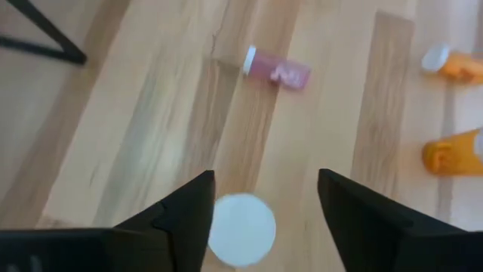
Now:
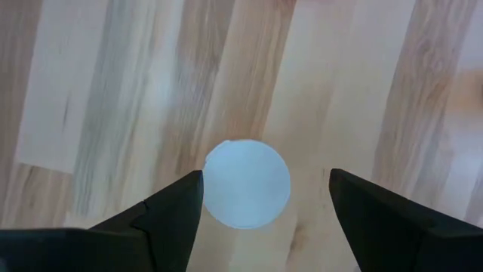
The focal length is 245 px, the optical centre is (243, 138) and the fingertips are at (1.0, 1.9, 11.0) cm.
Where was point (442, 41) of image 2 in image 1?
[386, 122]
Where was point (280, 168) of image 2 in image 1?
[268, 218]
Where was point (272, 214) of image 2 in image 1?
[260, 254]
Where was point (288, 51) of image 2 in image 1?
[273, 130]
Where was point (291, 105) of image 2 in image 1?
[277, 169]
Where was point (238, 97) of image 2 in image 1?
[234, 163]
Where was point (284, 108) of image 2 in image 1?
[271, 171]
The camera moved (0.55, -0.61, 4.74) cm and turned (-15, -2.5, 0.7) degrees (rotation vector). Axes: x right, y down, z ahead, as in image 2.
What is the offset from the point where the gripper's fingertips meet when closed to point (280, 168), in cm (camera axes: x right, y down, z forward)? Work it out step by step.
Match in image 1: (268, 218)
Lens distortion: small
With the camera's turn undone = (268, 218) rotated by (15, 2.5, -0.7) degrees = (278, 151)
Shift in y = 151 − 168 = -17 px
Pixels from centre = 151 − 138 = 13 px
Depth = (focal length × move down − pixels from centre × move ahead) ÷ shift = (245 × (-0.61) − 13 × 4.74) ÷ (-17) = (-149.45 − 61.62) ÷ (-17) = -211.07 ÷ (-17) = 12.4 cm
Right of the camera = (x − centre x) × depth ÷ focal length = (280 − 243) × 12.4 ÷ 245 = 1.9 cm
Down from the camera = (y − centre y) × depth ÷ focal length = (168 − 138) × 12.4 ÷ 245 = 1.5 cm
From the fingertips = (right, down, depth) − fingertips = (1.9, 1.5, 12.4) − (1.0, 1.9, 11.0) = (0.9, -0.4, 1.4) cm
Would closing now pinch that exact spot? maybe
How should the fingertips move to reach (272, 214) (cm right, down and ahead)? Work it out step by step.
Match in image 1: (260, 254)
Lens distortion: small
With the camera's turn undone = (260, 254) rotated by (15, 2.5, -0.7) degrees = (270, 183)
Shift in y = 183 − 214 = -31 px
Pixels from centre = 183 − 138 = 45 px
Depth = (focal length × move down − pixels from centre × move ahead) ÷ shift = (245 × (-0.61) − 45 × 4.74) ÷ (-31) = (-149.45 − 213.3) ÷ (-31) = -362.75 ÷ (-31) = 11.7 cm
Right of the camera = (x − centre x) × depth ÷ focal length = (272 − 243) × 11.7 ÷ 245 = 1.4 cm
Down from the camera = (y − centre y) × depth ÷ focal length = (214 − 138) × 11.7 ÷ 245 = 3.6 cm
From the fingertips = (right, down, depth) − fingertips = (1.4, 3.6, 11.7) − (1.0, 1.9, 11.0) = (0.4, 1.7, 0.7) cm
Would closing now pinch that exact spot? no
